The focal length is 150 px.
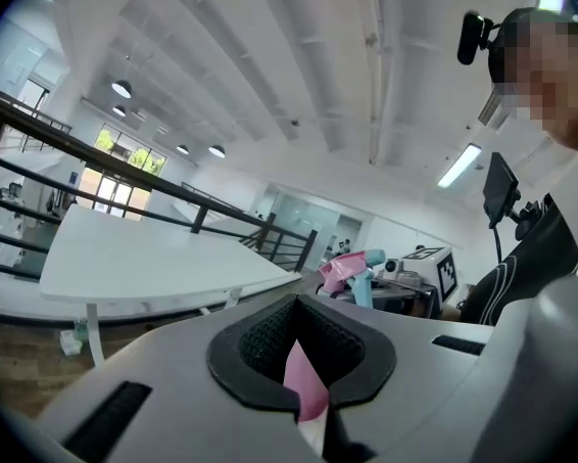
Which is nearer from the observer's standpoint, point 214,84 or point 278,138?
point 214,84

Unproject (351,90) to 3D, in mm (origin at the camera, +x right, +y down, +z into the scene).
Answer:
(1188, -2650, 2121)

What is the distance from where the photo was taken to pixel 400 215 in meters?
3.382

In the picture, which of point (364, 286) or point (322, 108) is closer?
point (364, 286)

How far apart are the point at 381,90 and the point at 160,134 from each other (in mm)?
7762

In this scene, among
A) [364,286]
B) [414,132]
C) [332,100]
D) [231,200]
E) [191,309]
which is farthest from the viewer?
[231,200]

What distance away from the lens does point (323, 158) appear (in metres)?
4.380

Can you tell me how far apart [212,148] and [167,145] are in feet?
11.678

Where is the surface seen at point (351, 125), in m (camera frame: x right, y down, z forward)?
(1.498, -2.516, 3.030)

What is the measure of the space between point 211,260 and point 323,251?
5582 millimetres

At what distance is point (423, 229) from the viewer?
10.121 feet

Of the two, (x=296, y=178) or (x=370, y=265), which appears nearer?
(x=370, y=265)

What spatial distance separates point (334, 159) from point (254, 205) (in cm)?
310.8

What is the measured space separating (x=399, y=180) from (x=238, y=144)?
20.014 ft

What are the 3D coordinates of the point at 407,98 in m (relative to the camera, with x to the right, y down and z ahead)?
(2.002, -2.193, 1.643)

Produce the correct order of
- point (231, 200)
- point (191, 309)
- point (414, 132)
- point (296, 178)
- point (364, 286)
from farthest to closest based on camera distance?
point (231, 200) > point (296, 178) > point (414, 132) > point (191, 309) > point (364, 286)

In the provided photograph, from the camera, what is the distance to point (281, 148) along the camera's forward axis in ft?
16.352

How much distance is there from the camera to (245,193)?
547.7 cm

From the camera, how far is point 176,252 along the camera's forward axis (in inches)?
27.32

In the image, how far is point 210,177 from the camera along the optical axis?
20.174 feet

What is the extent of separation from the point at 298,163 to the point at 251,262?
4336 mm

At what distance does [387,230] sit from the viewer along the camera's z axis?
350.7cm

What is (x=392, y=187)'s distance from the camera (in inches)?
139.07
